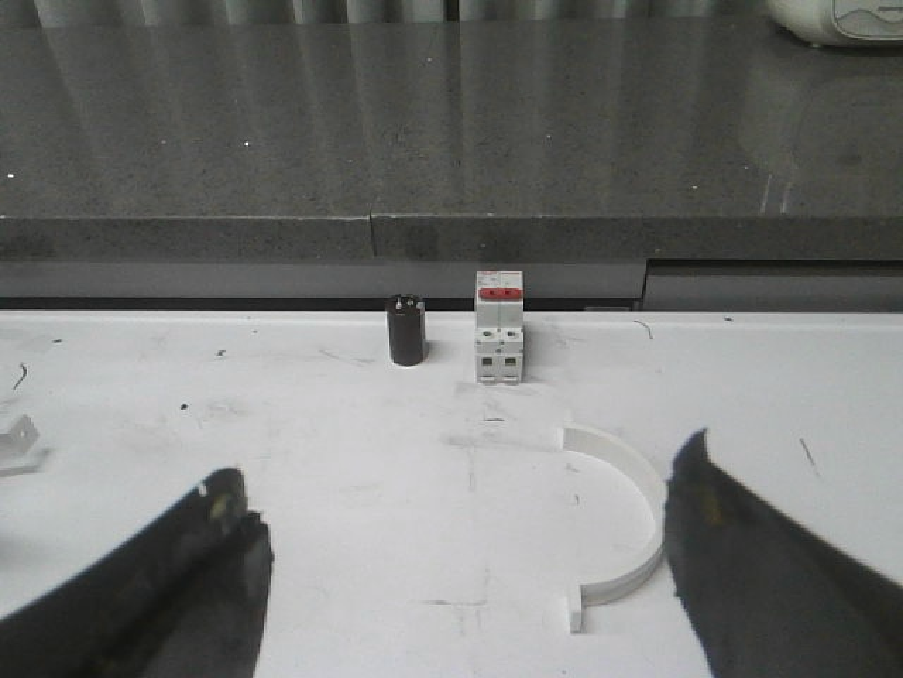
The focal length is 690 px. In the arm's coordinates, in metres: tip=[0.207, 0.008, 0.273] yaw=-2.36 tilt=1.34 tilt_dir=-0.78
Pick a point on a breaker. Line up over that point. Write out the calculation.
Breaker: pixel (497, 325)
Where the gripper would land: below the picture
Gap right in the picture ≈ 0.020 m
Gap up in the picture ≈ 0.348 m
Picture right, in the arm's axes = (cos(yaw), sin(yaw)) = (cos(-2.36), sin(-2.36)) = (-0.710, -0.704)
Picture up, in the arm's axes = (-sin(yaw), cos(yaw)) = (0.704, -0.710)
Move = gap right · picture right + gap up · picture up = 0.020 · (-0.710, -0.704) + 0.348 · (0.704, -0.710) = (0.231, -0.261) m
New position = tip + move = (0.207, 0.008) + (0.231, -0.261) = (0.438, -0.253) m
Length of the move = √(0.231² + (-0.261)²) = 0.349 m
Lined up already (within 0.02 m)? 0.349 ≥ 0.02, so no
